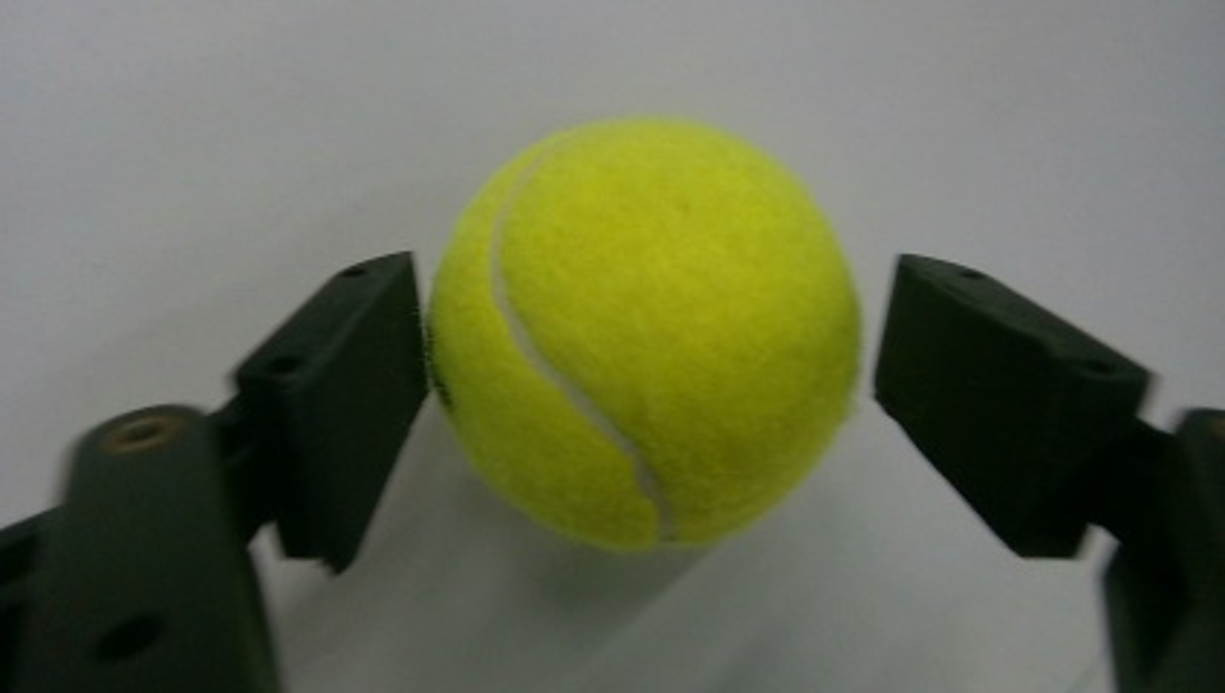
Jaw opening for the tennis ball? Tell me briefly. Answer: Roughly 6.5 cm.
